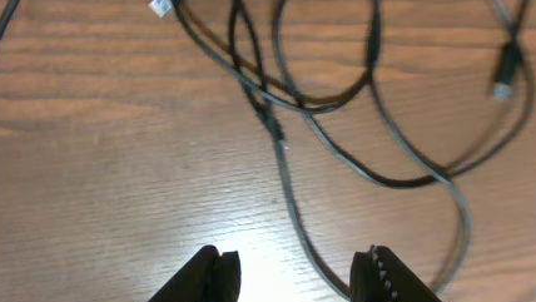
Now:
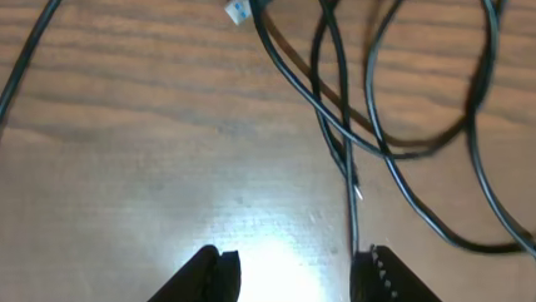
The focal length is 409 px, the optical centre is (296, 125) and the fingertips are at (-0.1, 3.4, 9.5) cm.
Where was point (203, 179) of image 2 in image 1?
[151, 151]
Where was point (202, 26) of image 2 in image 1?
[134, 22]
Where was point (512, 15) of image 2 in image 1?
out of view
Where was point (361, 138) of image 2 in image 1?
[277, 97]
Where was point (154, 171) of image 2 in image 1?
[108, 149]
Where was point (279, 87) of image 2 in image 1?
[206, 65]
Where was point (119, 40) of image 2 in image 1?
[66, 41]
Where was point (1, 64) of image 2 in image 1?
out of view
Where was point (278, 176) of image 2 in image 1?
[215, 141]
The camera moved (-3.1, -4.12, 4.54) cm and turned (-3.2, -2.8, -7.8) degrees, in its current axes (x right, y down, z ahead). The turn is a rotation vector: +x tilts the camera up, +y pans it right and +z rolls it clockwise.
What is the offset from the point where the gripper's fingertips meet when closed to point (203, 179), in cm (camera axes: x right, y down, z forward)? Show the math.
Same point in image 1: (151, 151)
Lens distortion: small
Without the rotation = (151, 151) rotated by (3.2, 2.8, 7.8) degrees = (173, 110)
Disparity in y = 110 - 179 = -69 px
Pixels from centre = 110 - 125 = -15 px
Depth = (focal length * move down - pixels from centre * move ahead) / disparity = (409 * (-4.12) - (-15) * 4.54) / (-69) = (-1685.08 - (-68.1)) / (-69) = -1616.98 / (-69) = 23.4 cm
Right of the camera = (x - centre x) * depth / focal length = (203 - 296) * 23.4 / 409 = -5.3 cm
Down from the camera = (y - centre y) * depth / focal length = (179 - 125) * 23.4 / 409 = 3.1 cm
From the fingertips = (right, down, depth) - fingertips = (-5.3, 3.1, 23.4) - (-0.1, 3.4, 9.5) = (-5.2, -0.3, 13.9) cm
Between the fingers? no
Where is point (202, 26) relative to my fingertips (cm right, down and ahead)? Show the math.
Same point in image 1: (134, 22)
Lens distortion: small
Without the rotation = (134, 22) rotated by (3.2, 2.8, 7.8) degrees = (171, -20)
Disparity in y = -20 - 26 = -46 px
Pixels from centre = -20 - 125 = -145 px
Depth = (focal length * move down - pixels from centre * move ahead) / disparity = (409 * (-4.12) - (-145) * 4.54) / (-46) = (-1685.08 - (-658.3)) / (-46) = -1026.78 / (-46) = 22.3 cm
Right of the camera = (x - centre x) * depth / focal length = (202 - 296) * 22.3 / 409 = -5.1 cm
Down from the camera = (y - centre y) * depth / focal length = (26 - 125) * 22.3 / 409 = -5.4 cm
From the fingertips = (right, down, depth) - fingertips = (-5.1, -5.4, 22.3) - (-0.1, 3.4, 9.5) = (-5.0, -8.8, 12.8) cm
Between the fingers? no
